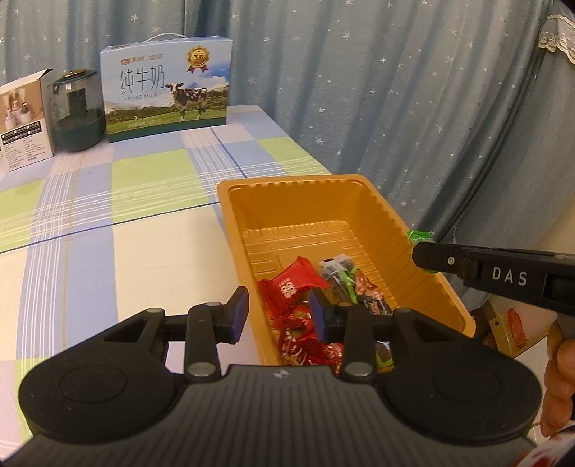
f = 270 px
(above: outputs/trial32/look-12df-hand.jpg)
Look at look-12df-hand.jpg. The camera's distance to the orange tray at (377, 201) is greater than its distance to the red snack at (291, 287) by 0.09m.
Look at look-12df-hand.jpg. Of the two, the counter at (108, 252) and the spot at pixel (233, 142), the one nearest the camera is the counter at (108, 252).
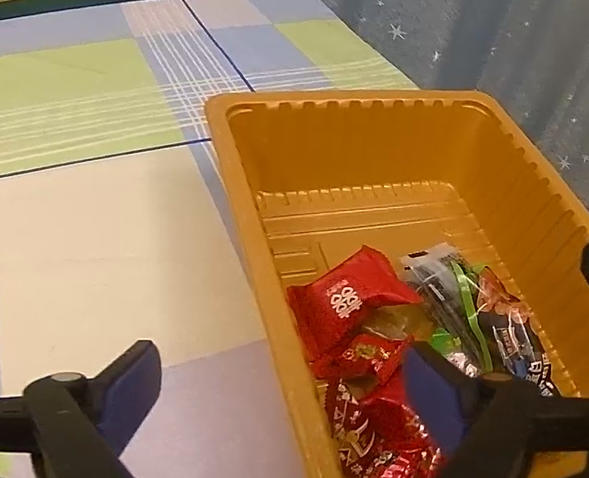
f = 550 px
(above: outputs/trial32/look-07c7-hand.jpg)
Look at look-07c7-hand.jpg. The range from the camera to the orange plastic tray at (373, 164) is 0.39m.
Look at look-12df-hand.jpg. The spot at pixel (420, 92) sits 0.81m from the camera.
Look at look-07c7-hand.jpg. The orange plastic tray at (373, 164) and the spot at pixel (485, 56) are 0.76m apart.
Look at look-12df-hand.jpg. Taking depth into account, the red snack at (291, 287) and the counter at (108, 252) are 0.23m apart.
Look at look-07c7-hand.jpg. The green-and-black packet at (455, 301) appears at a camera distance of 0.30m.
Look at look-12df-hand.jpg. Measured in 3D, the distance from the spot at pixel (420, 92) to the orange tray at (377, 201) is 0.75m.
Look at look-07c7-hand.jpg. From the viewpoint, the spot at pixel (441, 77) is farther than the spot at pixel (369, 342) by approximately 0.68m.
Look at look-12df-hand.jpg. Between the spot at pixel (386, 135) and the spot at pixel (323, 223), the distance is 0.76m.
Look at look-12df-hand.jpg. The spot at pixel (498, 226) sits 0.84m from the camera.
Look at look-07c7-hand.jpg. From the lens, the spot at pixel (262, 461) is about 0.25m away.
